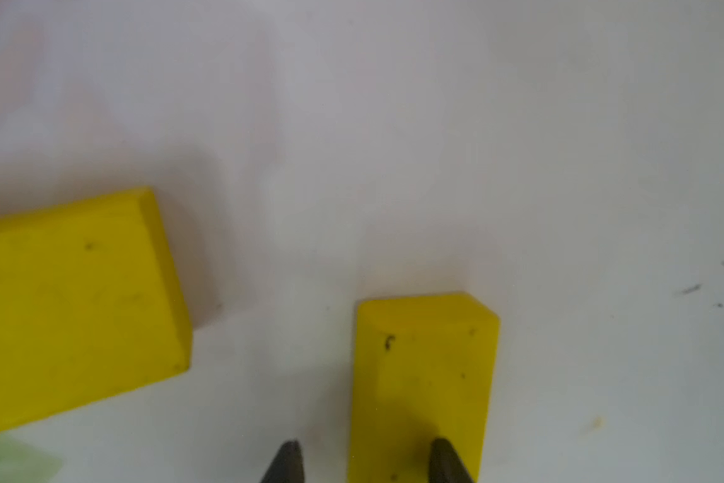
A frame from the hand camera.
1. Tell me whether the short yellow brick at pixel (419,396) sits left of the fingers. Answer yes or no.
No
